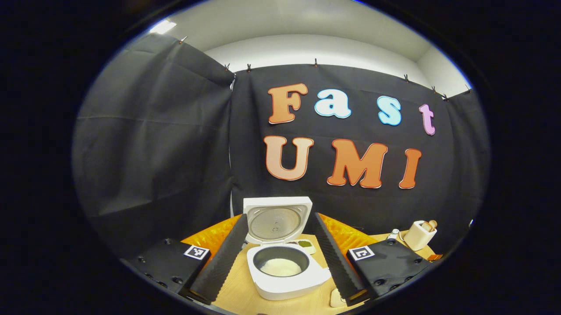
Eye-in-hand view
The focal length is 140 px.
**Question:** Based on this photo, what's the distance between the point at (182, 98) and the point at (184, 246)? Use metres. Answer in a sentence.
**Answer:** The point at (184, 246) lies at a distance from the point at (182, 98) of about 0.769 metres.

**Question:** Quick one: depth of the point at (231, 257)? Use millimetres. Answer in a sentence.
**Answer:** Relative to the camera, the point at (231, 257) sits at a depth of 85 millimetres.

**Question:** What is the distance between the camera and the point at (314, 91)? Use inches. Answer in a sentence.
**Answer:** In this image, the depth of the point at (314, 91) is roughly 31.0 inches.

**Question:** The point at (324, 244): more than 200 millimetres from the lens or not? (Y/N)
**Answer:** N

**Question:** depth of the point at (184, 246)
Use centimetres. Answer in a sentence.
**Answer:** The range from the camera to the point at (184, 246) is 6.4 centimetres.

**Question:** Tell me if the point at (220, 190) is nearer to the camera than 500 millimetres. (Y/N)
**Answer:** N

